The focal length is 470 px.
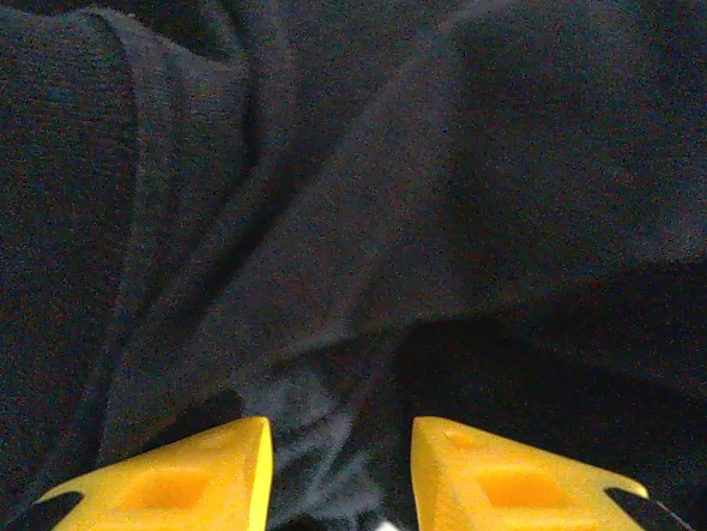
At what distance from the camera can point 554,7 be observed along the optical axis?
0.271 feet

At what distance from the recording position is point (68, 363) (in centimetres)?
7.9

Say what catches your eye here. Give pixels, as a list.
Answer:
- t-shirt (441, 191)

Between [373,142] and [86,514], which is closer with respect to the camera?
[86,514]

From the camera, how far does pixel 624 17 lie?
8.1 centimetres

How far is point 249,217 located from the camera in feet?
0.27

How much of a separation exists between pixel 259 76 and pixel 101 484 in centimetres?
7.2

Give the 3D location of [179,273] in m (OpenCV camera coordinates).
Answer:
(-0.029, 0.001, 0.079)

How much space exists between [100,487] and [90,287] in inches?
1.25

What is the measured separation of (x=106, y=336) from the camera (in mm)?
78

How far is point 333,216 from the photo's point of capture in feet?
0.26

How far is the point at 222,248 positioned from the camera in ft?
0.26

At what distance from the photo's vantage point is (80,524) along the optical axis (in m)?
0.06

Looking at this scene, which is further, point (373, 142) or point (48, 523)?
point (373, 142)

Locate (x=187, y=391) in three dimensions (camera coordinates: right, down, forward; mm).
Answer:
(-26, 20, 73)

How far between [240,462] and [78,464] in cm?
3.1
